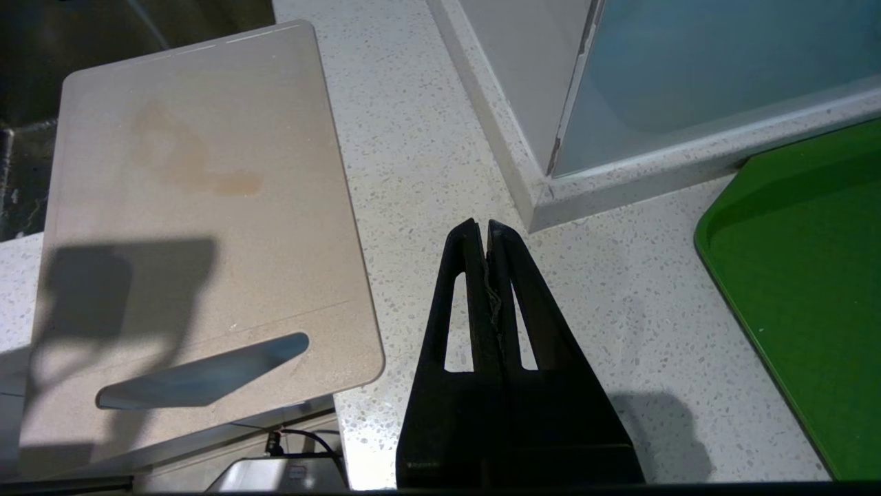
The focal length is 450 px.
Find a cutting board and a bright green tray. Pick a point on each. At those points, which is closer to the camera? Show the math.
Cutting board: pixel (199, 207), depth ≈ 40.0 cm
Bright green tray: pixel (804, 275), depth ≈ 34.4 cm
Compare the depths: 34.4 < 40.0
Answer: bright green tray
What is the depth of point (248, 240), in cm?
38.4
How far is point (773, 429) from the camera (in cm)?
30.3
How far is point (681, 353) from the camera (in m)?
0.327
